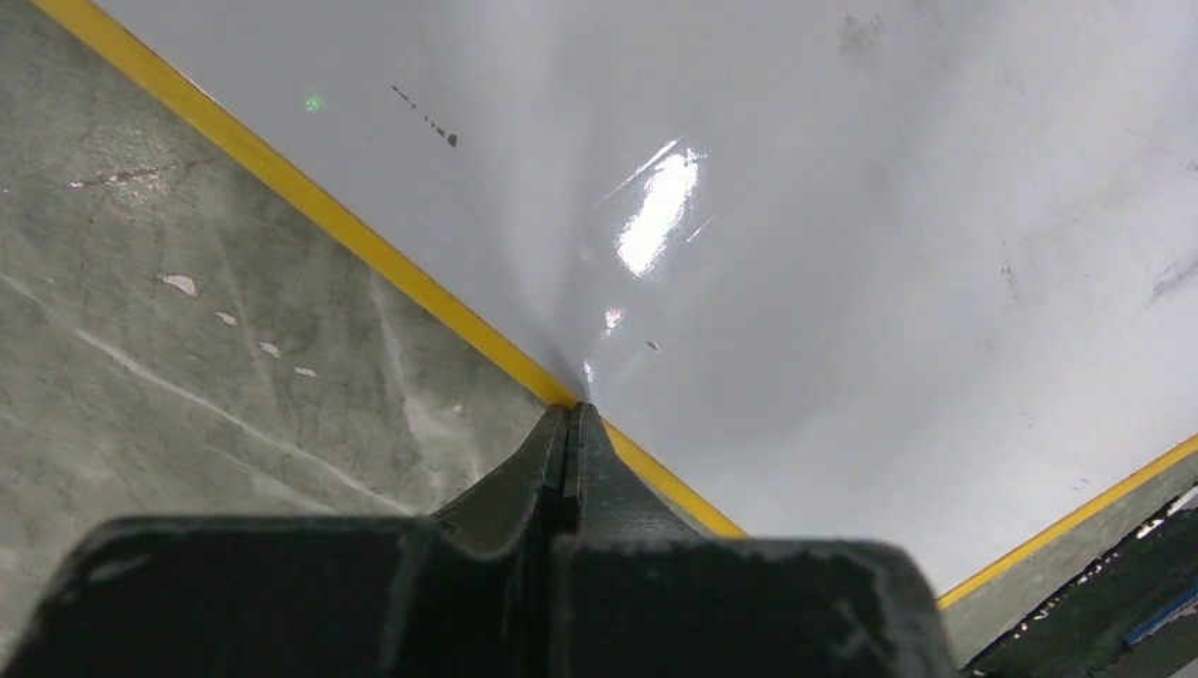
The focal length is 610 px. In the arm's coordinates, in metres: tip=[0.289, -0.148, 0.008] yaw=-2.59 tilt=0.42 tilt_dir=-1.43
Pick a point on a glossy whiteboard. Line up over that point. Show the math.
Glossy whiteboard: at (813, 218)
Going straight down, the gripper lands at: (569, 401)
Gap right in the picture ≈ 0.057 m
Gap up in the picture ≈ 0.046 m
Picture right, in the arm's axes = (cos(yaw), sin(yaw)) = (cos(-2.59), sin(-2.59)) = (-0.852, -0.524)
Picture up, in the arm's axes = (-sin(yaw), cos(yaw)) = (0.524, -0.852)
Move = gap right · picture right + gap up · picture up = 0.057 · (-0.852, -0.524) + 0.046 · (0.524, -0.852) = (-0.024, -0.069) m
Goal = tip + move = (0.289, -0.148) + (-0.024, -0.069) = (0.265, -0.217) m
Distance to move = √((-0.024)² + (-0.069)²) = 0.073 m
Lined up already (within 0.02 m)? 0.073 ≥ 0.02, so no
